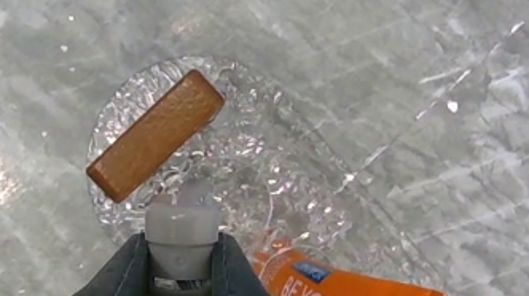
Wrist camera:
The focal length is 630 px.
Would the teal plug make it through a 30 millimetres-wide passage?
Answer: I can't answer that: there isn't a teal plug in the photo.
